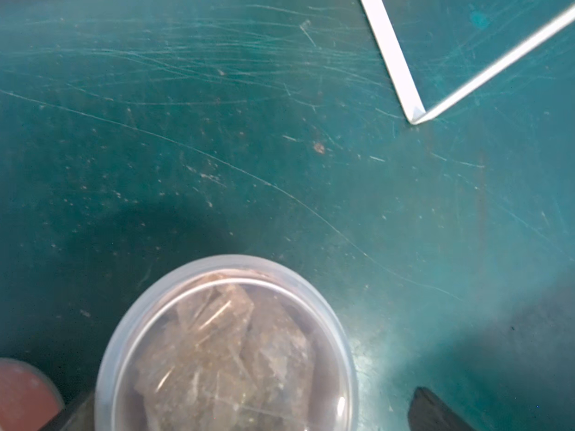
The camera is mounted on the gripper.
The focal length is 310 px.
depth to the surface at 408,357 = 17.1 centimeters
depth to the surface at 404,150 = 18.7 centimeters
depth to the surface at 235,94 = 16.5 centimeters
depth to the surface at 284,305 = 9.8 centimeters
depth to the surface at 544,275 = 20.0 centimeters
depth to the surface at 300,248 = 16.3 centimeters
